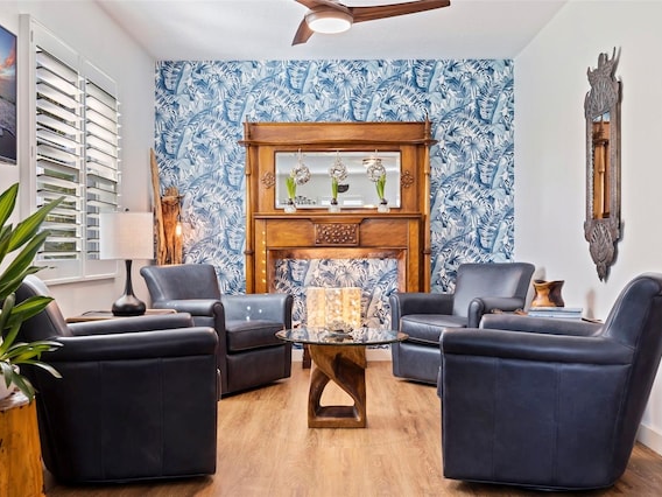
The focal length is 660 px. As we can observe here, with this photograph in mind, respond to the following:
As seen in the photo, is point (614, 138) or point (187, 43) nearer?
point (614, 138)

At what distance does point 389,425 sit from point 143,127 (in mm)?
3447

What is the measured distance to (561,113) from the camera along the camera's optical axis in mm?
4893

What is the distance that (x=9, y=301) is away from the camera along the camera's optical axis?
92.4 inches

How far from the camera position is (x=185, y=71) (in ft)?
20.0

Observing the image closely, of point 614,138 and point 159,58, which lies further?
point 159,58

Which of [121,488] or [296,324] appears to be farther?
[296,324]

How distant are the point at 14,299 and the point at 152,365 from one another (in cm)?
59

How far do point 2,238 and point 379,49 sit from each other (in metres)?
4.11

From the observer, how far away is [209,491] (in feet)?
9.05

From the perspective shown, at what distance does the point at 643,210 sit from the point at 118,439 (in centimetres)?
288

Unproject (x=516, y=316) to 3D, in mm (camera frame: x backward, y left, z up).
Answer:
(-3185, -898, -329)

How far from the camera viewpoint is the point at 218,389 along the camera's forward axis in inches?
123

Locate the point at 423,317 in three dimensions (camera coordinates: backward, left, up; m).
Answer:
(-4.96, -0.70, -0.52)

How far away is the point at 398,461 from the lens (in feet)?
10.4

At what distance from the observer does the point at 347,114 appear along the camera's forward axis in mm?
6085

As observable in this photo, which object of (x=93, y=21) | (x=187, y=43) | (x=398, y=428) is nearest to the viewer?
(x=398, y=428)

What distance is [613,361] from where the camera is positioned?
2592mm

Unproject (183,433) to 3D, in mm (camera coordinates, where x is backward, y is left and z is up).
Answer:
(-2779, 619, -776)

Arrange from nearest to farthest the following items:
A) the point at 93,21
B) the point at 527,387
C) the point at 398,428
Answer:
the point at 527,387
the point at 398,428
the point at 93,21

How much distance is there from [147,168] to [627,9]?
3.97 meters

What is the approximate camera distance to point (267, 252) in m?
5.87

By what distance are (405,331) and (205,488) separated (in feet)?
8.10
